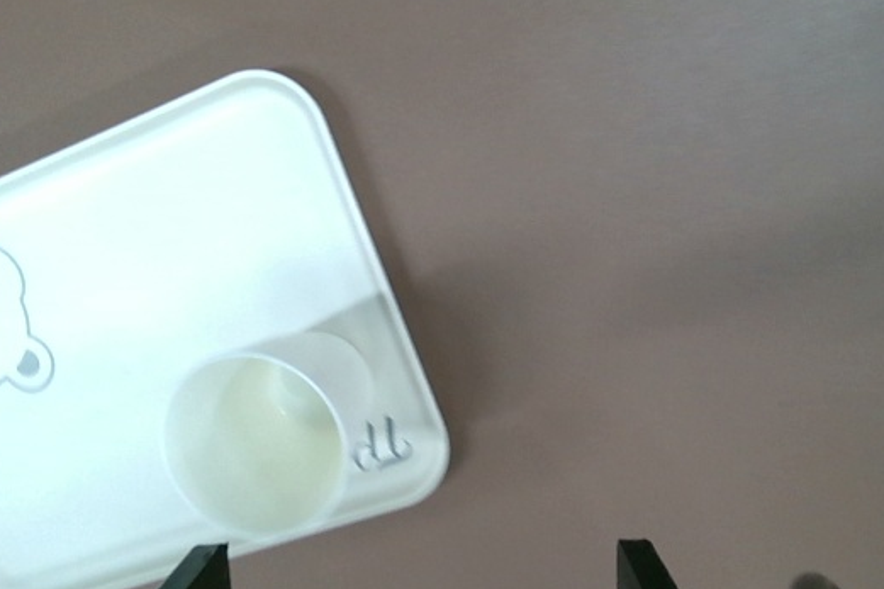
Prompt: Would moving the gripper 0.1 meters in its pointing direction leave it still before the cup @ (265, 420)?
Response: yes

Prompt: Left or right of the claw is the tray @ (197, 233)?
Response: Left.

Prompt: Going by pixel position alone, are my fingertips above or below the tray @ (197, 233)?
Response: In the image, the fingertips are below the tray @ (197, 233).

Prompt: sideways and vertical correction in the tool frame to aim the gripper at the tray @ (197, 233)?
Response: Go 11.8 centimeters to the left and 8.0 centimeters up.

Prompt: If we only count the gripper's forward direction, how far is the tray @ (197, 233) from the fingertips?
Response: Around 16.5 centimeters forward.

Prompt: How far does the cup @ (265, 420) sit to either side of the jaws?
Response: 8.9 centimeters to the left, more or less.

